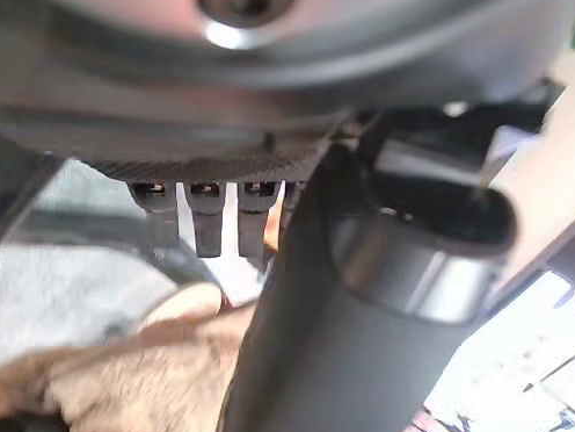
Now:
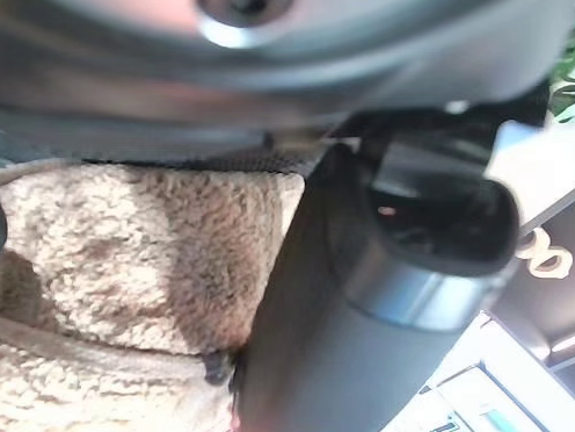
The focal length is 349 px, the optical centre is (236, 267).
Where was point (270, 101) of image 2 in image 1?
on the gripper
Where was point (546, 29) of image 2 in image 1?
on the gripper
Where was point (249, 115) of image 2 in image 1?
on the gripper
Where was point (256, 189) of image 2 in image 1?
hidden
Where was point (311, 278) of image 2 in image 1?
on the gripper
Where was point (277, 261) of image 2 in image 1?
on the gripper
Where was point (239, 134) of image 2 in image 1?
on the gripper
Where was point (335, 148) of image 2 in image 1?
on the gripper
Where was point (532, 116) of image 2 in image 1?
on the gripper
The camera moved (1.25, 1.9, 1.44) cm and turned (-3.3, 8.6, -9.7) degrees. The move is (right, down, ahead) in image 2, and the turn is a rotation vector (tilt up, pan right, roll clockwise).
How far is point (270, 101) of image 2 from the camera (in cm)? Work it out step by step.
Match in image 1: it moves with the camera, so can't triangulate
Estimated depth ≈ 5.2 cm
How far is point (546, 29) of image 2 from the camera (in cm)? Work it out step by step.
Match in image 1: it moves with the camera, so can't triangulate
Estimated depth ≈ 4.6 cm
